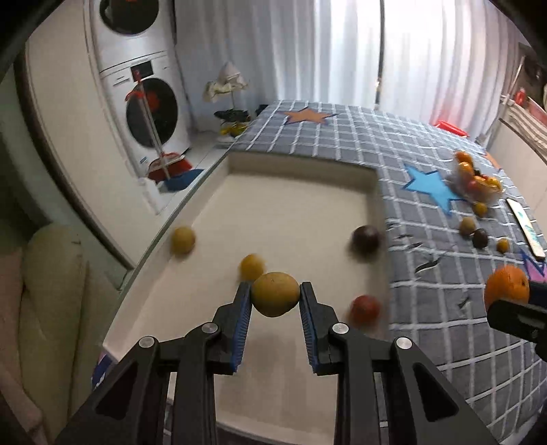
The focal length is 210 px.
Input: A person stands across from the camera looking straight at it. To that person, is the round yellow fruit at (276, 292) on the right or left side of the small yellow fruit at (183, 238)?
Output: left
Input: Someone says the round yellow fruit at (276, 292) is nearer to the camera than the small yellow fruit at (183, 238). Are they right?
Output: yes
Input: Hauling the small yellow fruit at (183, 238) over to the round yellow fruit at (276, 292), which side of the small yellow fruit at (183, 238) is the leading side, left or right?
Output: right
